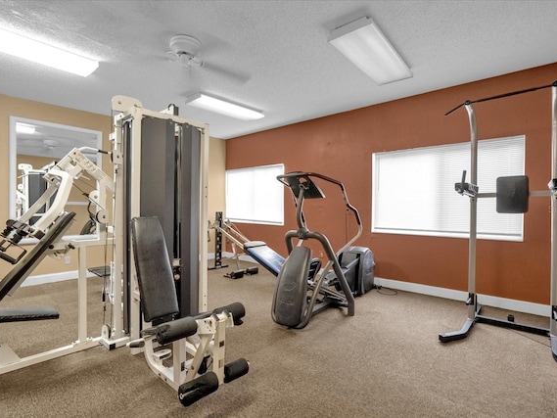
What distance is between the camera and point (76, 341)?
2321 mm

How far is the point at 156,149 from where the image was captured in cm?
211

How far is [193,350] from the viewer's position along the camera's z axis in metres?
2.13

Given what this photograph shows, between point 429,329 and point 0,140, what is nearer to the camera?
point 429,329

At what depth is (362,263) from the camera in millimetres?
3827

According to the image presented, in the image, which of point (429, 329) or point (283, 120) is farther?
point (283, 120)

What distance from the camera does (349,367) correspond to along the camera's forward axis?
2.14m

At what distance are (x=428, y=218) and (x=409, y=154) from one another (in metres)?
0.92

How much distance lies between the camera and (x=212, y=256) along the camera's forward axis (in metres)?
6.35

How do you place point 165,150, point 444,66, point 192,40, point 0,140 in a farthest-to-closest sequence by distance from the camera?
point 0,140
point 444,66
point 192,40
point 165,150

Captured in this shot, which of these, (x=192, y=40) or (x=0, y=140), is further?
(x=0, y=140)

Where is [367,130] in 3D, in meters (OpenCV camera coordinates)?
(1.32, -1.17, 4.44)

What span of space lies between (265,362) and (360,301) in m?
1.84

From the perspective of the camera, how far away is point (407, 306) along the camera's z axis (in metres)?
3.45

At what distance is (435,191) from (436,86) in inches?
51.5

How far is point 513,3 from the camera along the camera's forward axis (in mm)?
2146

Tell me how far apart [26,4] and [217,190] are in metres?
4.59

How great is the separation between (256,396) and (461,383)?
134 cm

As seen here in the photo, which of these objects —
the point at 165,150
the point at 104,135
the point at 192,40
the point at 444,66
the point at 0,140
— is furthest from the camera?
the point at 104,135

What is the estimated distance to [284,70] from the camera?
321 centimetres

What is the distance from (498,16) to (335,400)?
9.77ft

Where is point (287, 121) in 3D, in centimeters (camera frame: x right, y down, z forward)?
(15, -155, 527)

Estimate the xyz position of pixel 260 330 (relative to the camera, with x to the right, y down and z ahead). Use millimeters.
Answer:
(-169, 1133, 2755)
